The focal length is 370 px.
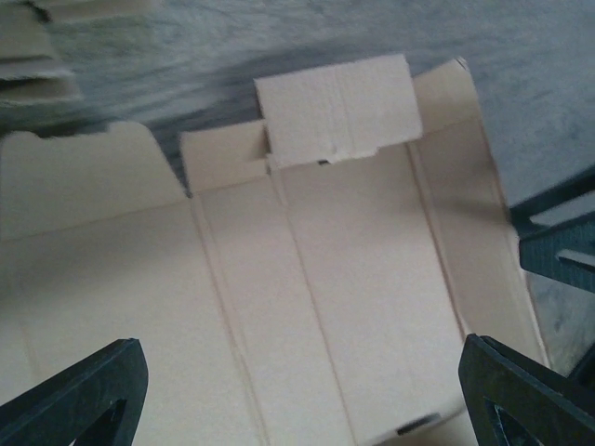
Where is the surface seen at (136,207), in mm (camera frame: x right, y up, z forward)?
(-88, 10, 194)

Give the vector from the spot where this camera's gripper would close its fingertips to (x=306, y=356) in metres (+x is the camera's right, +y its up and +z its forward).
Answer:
(0.003, -0.046, 0.130)

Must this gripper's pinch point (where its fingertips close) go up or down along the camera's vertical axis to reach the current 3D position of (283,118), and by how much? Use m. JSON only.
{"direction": "up", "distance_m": 0.091}

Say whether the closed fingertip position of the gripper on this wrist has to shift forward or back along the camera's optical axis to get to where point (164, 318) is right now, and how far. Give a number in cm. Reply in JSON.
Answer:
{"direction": "forward", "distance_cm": 9.7}

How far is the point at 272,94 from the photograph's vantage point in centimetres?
19.1

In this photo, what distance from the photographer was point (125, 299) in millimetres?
185

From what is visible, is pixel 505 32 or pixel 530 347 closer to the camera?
pixel 530 347

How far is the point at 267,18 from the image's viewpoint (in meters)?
0.246

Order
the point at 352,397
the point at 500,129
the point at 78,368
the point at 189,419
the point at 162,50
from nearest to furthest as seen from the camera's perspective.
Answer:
1. the point at 78,368
2. the point at 189,419
3. the point at 162,50
4. the point at 352,397
5. the point at 500,129

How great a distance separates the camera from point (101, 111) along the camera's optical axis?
19.2 cm

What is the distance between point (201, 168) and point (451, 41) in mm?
265

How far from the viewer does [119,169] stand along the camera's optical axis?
0.631 feet

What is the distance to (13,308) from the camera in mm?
165

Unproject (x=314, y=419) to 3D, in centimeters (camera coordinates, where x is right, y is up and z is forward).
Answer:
(0.8, -11.9, 22.2)

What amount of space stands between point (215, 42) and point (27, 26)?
0.315 ft

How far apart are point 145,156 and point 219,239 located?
6.1cm

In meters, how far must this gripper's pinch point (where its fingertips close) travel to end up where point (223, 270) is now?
0.123

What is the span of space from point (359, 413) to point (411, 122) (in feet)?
0.605

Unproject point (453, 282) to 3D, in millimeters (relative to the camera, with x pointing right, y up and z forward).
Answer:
(108, -40, 258)

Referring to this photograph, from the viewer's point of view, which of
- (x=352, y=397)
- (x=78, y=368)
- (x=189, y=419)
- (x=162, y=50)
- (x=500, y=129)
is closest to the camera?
(x=78, y=368)

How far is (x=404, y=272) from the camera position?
257mm

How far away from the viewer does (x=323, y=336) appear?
23.3 cm

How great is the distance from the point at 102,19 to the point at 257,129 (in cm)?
10.2

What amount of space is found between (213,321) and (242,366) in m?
0.031

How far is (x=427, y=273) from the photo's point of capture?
0.260 meters

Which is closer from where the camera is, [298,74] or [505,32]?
[298,74]

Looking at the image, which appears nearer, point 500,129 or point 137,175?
point 137,175
